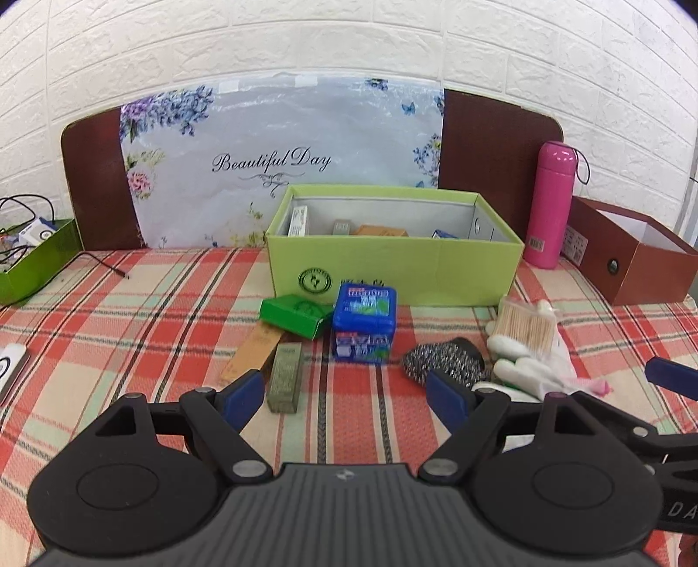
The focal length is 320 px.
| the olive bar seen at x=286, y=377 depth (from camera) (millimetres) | 259 |
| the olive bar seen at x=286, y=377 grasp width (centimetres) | 2.5 |
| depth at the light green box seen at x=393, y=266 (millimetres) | 335 |
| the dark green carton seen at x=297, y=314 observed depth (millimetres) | 292 |
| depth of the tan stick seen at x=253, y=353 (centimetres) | 27.8 |
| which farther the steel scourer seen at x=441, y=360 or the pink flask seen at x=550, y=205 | pink flask |
